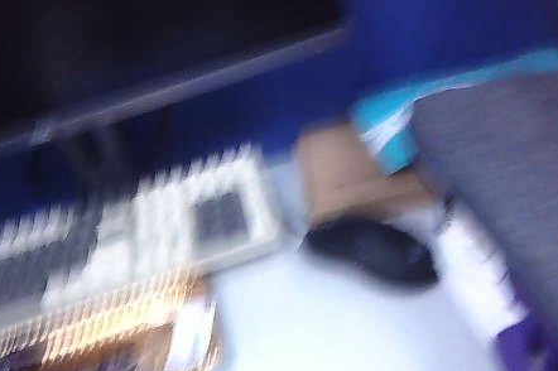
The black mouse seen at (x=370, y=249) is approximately 4.7 cm in width.
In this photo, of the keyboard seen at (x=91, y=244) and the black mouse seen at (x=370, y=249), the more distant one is the keyboard.
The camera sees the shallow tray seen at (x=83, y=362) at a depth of 49.0 cm.
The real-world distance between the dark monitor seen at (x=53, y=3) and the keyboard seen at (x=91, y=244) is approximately 24.8 cm.
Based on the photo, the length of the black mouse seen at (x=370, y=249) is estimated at 11.4 cm.
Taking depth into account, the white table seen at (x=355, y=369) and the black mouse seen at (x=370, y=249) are 10.2 cm apart.
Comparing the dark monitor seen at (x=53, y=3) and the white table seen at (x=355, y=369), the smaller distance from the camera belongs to the white table.
